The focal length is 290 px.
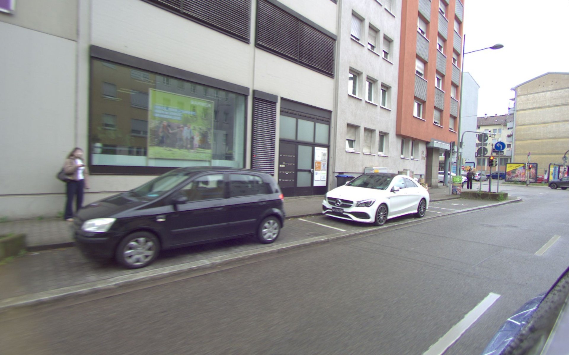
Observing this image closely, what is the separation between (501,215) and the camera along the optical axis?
10.9 metres

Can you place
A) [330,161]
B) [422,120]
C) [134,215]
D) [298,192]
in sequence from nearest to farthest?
[134,215]
[298,192]
[330,161]
[422,120]

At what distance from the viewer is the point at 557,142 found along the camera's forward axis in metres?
52.9

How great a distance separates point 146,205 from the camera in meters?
4.42

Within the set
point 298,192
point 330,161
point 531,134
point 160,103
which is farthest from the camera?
point 531,134

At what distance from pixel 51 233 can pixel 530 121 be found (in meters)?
73.7

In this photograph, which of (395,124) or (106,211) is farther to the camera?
(395,124)

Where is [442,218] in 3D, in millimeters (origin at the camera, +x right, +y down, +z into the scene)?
(5365, 1412, 9774)

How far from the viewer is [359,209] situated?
7929 mm

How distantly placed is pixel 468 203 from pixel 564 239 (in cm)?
798

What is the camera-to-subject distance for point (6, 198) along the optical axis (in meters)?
6.21

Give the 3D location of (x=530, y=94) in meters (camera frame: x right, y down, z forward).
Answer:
(47.98, -14.73, 56.49)

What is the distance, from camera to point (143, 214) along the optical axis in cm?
433

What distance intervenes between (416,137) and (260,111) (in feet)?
43.6

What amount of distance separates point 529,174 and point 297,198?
4765cm

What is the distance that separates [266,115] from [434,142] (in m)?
15.8

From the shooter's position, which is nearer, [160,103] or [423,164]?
[160,103]

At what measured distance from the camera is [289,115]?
481 inches

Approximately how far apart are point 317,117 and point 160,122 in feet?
23.8

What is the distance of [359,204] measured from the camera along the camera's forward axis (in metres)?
7.95

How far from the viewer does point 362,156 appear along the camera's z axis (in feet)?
52.1

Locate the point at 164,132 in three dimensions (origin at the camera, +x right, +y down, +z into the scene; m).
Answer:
(-3.45, -1.20, 8.70)

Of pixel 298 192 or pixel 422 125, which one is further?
pixel 422 125
